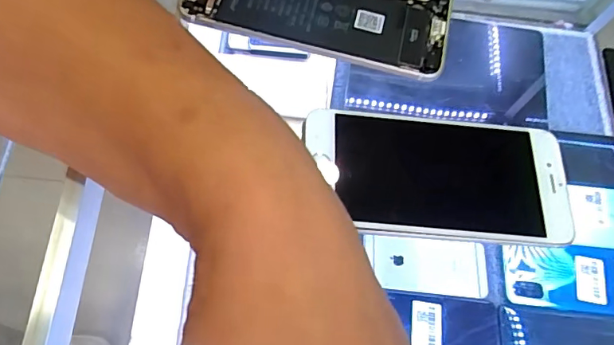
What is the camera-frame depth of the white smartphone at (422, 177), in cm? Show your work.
Opposite edges: (317, 167), (567, 189)
Real span across the line of sight ≈ 12.8 cm
Span in the image = √((567 - 317)² + (189 - 167)²) = 251 px
Focal length ≈ 470 px
Distance = focal length · real span / span in the image = 470 · 12.8 / 251 = 24.0 cm
